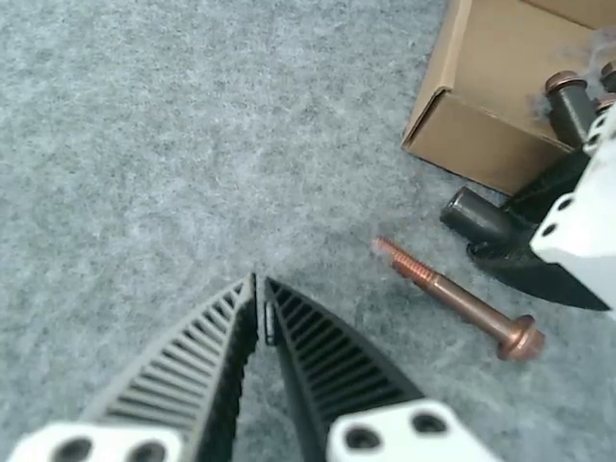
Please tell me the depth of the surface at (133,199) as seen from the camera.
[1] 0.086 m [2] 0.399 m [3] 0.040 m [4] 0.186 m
[4] 0.186 m
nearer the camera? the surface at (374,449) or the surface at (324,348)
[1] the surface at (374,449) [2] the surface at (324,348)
[1] the surface at (374,449)
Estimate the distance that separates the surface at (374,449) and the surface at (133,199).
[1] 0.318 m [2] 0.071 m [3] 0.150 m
[3] 0.150 m
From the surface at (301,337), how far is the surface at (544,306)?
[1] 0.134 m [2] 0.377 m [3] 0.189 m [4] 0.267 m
[1] 0.134 m
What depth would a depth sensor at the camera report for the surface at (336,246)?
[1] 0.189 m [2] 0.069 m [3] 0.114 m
[1] 0.189 m
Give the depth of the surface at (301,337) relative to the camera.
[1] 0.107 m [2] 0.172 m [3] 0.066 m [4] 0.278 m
[1] 0.107 m
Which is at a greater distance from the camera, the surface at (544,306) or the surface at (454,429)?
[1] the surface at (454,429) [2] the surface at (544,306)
[2] the surface at (544,306)
